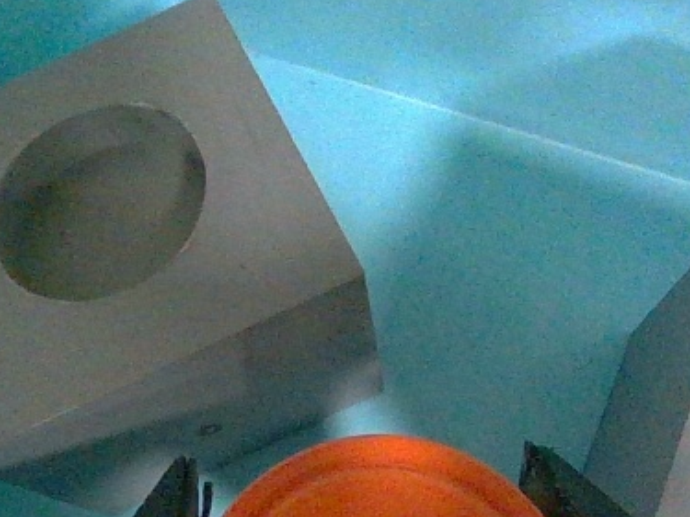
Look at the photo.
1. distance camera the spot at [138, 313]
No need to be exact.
about 0.15 m
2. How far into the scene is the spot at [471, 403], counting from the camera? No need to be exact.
about 0.22 m
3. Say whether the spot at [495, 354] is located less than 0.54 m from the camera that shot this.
yes
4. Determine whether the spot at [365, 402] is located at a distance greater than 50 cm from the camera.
no
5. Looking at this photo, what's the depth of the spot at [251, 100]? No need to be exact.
about 0.17 m
